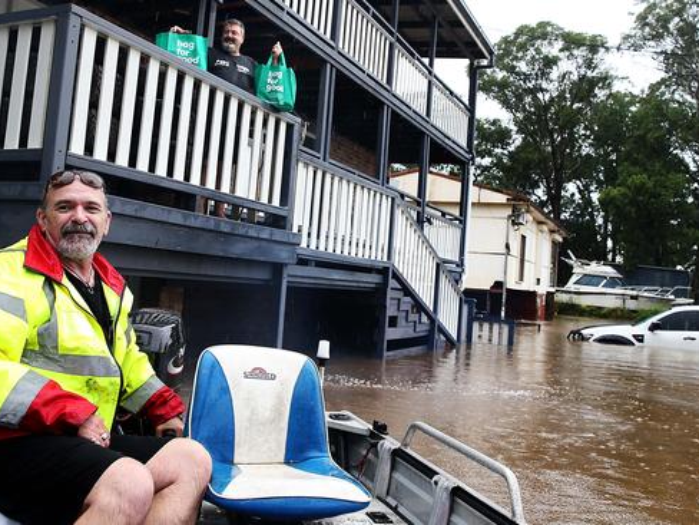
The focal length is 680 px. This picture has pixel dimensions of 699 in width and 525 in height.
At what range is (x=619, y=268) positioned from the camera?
38.5 metres

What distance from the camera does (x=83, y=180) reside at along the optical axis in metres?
2.68

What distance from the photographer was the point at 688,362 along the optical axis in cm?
1461

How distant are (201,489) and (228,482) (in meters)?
0.46

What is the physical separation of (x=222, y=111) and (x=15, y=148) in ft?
5.86

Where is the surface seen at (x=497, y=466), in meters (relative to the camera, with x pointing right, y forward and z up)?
(0.59, 2.70, -0.81)

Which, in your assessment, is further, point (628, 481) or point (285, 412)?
point (628, 481)

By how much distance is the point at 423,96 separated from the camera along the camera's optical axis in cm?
1318

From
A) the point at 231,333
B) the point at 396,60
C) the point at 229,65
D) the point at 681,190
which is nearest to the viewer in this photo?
the point at 229,65

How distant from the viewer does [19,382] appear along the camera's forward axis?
6.83 ft

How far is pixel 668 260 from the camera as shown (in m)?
36.9

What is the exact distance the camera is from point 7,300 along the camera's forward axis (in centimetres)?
220

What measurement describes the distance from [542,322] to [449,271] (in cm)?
1738

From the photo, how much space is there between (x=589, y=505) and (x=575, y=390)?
5.22 metres

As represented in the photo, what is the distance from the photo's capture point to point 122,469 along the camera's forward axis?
2.13 m

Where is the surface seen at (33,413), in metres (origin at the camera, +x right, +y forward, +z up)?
(-0.97, 2.07, -0.46)

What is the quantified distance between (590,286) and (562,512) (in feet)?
113

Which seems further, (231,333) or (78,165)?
(231,333)

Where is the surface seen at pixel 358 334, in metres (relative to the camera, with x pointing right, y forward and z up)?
(0.15, 10.82, -1.15)

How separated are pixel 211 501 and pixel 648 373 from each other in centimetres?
1098

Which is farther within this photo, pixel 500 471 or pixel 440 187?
pixel 440 187

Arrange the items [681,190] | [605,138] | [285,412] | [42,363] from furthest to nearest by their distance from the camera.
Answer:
[605,138]
[681,190]
[285,412]
[42,363]

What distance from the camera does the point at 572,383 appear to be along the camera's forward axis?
395 inches
